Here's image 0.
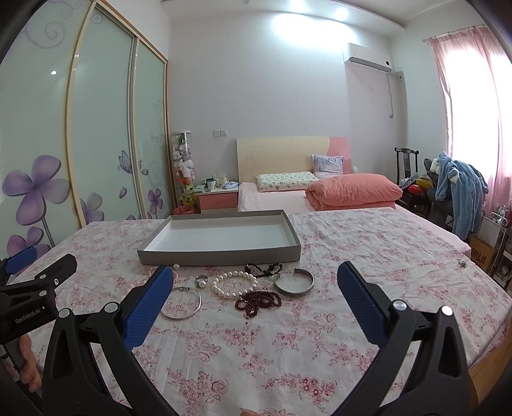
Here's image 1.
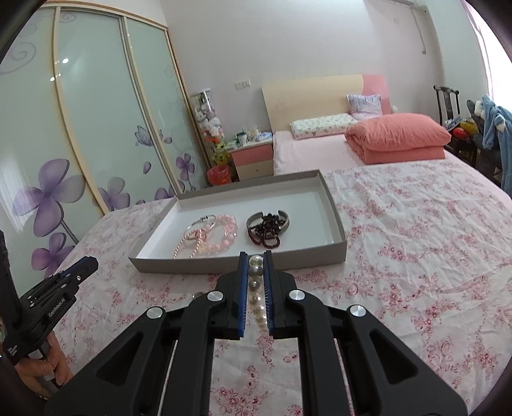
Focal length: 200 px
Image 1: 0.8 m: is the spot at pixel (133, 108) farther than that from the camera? Yep
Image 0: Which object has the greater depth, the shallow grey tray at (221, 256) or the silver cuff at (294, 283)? shallow grey tray
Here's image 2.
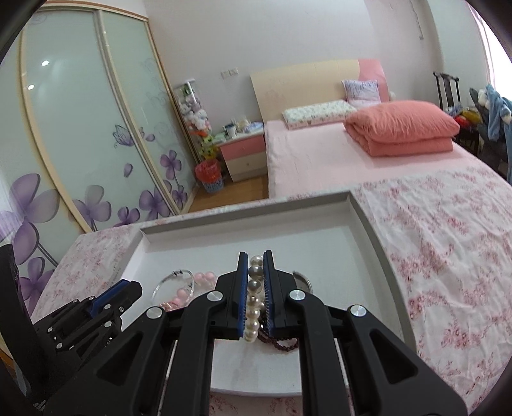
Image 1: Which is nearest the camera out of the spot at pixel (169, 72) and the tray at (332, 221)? tray at (332, 221)
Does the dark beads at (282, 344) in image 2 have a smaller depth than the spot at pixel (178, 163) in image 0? Yep
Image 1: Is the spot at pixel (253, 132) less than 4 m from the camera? Yep
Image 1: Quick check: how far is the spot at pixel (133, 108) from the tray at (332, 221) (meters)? 1.65
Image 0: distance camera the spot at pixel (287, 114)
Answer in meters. 2.30
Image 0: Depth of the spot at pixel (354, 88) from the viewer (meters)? 2.20
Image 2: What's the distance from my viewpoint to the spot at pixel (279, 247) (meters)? 0.23
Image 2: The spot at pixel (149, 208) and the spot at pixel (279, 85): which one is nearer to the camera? spot at pixel (149, 208)
